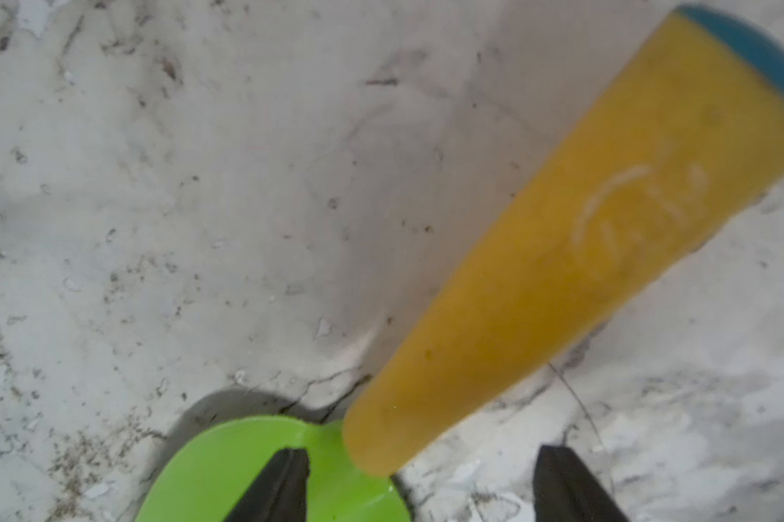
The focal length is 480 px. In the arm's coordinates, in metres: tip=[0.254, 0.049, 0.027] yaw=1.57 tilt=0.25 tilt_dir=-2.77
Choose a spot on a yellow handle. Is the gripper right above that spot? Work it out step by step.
Yellow handle: pixel (575, 242)
Going straight down, the gripper lands at: (414, 462)
Gap right in the picture ≈ 0.024 m
Gap up in the picture ≈ 0.051 m
Picture right, in the arm's axes = (cos(yaw), sin(yaw)) = (cos(1.57), sin(1.57)) = (0.001, 1.000)
Picture up, in the arm's axes = (-sin(yaw), cos(yaw)) = (-1.000, 0.001)
Move = gap right × picture right + gap up × picture up = 0.024 × (0.001, 1.000) + 0.051 × (-1.000, 0.001) = (-0.051, 0.024) m
Target = tip + move = (0.254, 0.049) + (-0.051, 0.024) = (0.203, 0.073) m
Distance to move = √((-0.051)² + 0.024²) = 0.056 m
Lined up (within 0.02 m)? 0.056 ≥ 0.02, so no
